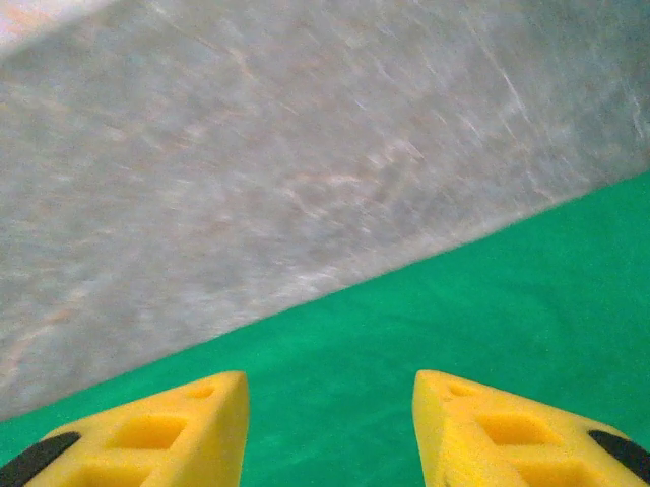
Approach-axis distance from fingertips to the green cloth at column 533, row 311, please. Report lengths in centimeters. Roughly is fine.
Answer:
9 centimeters
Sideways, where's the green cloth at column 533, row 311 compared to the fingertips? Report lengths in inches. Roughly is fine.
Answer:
4 inches to the right
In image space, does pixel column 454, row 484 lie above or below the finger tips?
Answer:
below
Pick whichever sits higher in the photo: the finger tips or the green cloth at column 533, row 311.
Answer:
the green cloth at column 533, row 311
